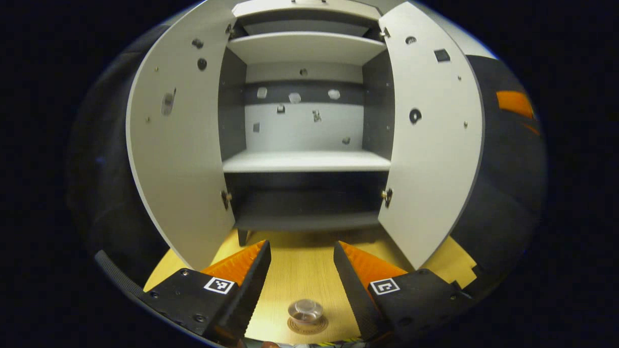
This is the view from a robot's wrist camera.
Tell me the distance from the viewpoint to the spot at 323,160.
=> 40.3 cm
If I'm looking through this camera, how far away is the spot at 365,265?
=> 9.5 cm
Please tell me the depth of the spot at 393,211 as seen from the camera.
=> 34.9 cm
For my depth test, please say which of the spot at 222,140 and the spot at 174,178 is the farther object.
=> the spot at 222,140
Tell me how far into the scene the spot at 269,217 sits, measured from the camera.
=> 43.3 cm
